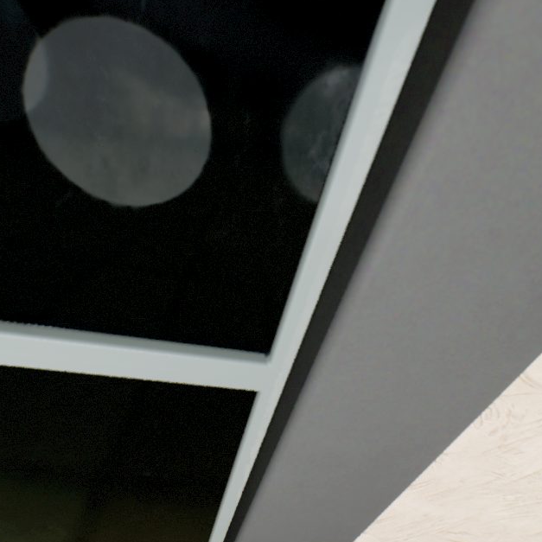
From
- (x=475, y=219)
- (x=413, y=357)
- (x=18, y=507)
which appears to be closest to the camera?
(x=475, y=219)

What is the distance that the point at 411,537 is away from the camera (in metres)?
0.79

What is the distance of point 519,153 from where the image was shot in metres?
0.24

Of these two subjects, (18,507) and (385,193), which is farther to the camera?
(18,507)

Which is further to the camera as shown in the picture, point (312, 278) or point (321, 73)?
point (312, 278)

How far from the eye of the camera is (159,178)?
33cm

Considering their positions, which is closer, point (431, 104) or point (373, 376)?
point (431, 104)

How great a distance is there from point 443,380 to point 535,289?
17 centimetres

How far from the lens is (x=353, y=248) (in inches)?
12.5

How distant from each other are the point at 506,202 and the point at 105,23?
0.41 metres

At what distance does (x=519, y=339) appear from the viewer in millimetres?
358

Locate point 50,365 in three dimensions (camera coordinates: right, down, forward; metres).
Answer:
(-0.35, 0.15, 0.44)

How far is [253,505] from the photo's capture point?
58cm

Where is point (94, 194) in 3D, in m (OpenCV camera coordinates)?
(-0.21, -0.09, 0.34)

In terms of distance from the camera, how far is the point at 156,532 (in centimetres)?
86

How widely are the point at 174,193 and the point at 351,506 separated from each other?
28.0 inches

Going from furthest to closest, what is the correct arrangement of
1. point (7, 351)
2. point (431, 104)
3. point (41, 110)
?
point (7, 351) → point (41, 110) → point (431, 104)

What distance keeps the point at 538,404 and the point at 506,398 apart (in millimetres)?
74

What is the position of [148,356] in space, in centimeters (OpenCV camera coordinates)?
(-20, 14, 44)

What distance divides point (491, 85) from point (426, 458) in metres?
0.58

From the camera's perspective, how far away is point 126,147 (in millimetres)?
313

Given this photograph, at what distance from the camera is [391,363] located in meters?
0.37

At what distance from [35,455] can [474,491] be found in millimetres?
1012
